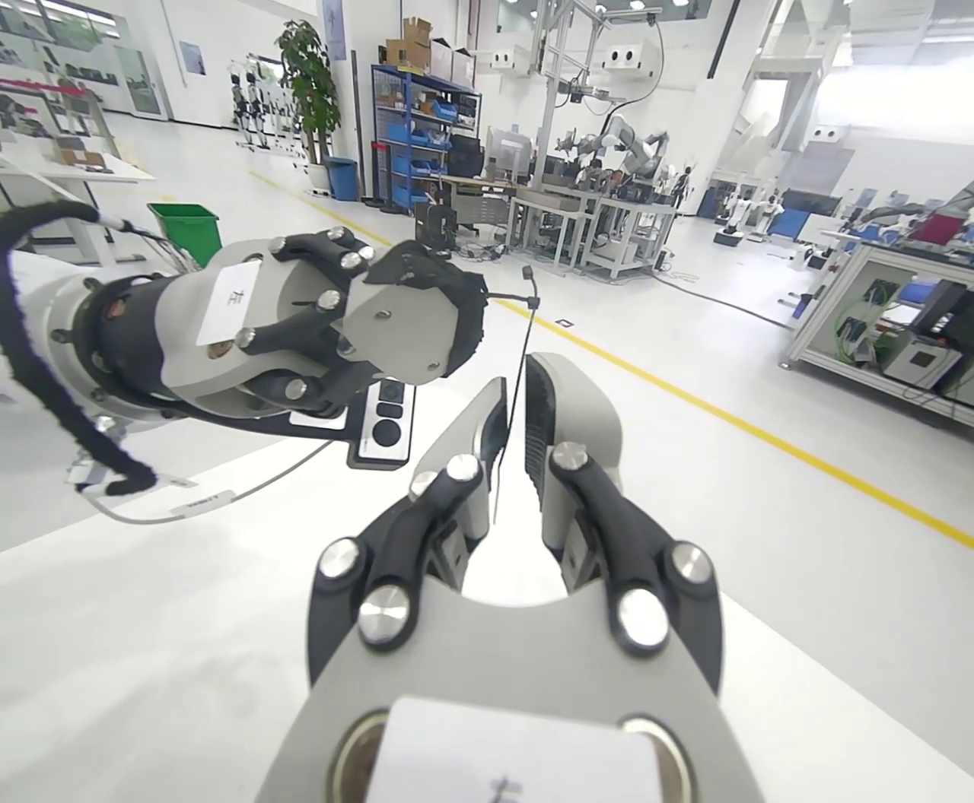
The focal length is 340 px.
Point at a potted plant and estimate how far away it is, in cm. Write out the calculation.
Position in the image: (309, 79)
Edges: (297, 107), (337, 99)
Size in the image = sqrt((337 - 297)^2 + (107 - 99)^2) = 41 px
Real size ≈ 48.9 cm
Depth = focal length * real size / size in the image = 340 * 48.9 / 41 = 405.5 cm
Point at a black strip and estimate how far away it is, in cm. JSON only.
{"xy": [732, 17], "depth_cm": 426.9}
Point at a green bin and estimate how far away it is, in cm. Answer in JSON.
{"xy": [191, 226], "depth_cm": 182.8}
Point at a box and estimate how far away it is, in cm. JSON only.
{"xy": [461, 74], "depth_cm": 424.8}
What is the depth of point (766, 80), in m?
4.541
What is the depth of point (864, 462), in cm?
179.1
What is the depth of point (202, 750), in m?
0.239
